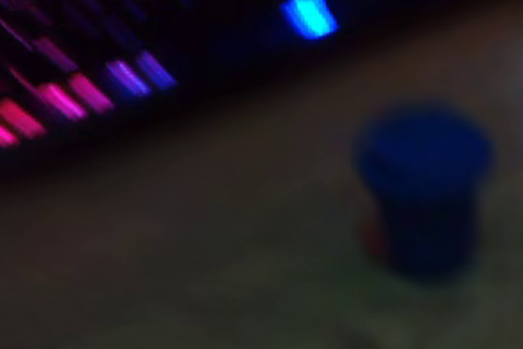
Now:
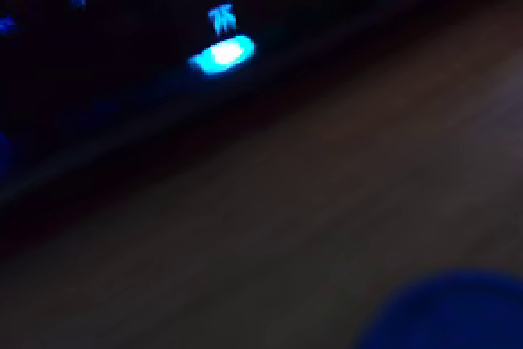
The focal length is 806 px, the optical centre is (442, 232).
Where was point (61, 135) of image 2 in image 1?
[212, 61]
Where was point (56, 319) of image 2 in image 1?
[202, 167]
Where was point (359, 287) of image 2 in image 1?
hidden
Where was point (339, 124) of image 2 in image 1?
[386, 74]
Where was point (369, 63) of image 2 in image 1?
[413, 39]
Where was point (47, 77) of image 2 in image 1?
[206, 26]
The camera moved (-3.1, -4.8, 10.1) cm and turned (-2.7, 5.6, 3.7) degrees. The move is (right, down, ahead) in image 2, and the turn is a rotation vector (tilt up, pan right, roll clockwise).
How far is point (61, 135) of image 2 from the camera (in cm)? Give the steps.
In image 1: (212, 61)
Lens distortion: small
Without the rotation = (212, 61) rotated by (2.7, -5.6, -3.7) degrees = (109, 33)
Disparity in y = 33 − 135 = -102 px
Pixels from centre = 33 − 232 = -199 px
Depth = (focal length × move down − pixels from centre × move ahead) ÷ disparity = (806 × (-4.8) − (-199) × 10.1) ÷ (-102) = (-3868.8 − (-2009.9)) ÷ (-102) = -1858.9 ÷ (-102) = 18.2 cm
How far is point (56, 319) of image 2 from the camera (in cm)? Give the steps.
In image 1: (202, 167)
Lens distortion: small
Without the rotation = (202, 167) rotated by (2.7, -5.6, -3.7) degrees = (107, 145)
Disparity in y = 145 − 319 = -174 px
Pixels from centre = 145 − 232 = -87 px
Depth = (focal length × move down − pixels from centre × move ahead) ÷ disparity = (806 × (-4.8) − (-87) × 10.1) ÷ (-174) = (-3868.8 − (-878.7)) ÷ (-174) = -2990.1 ÷ (-174) = 17.2 cm
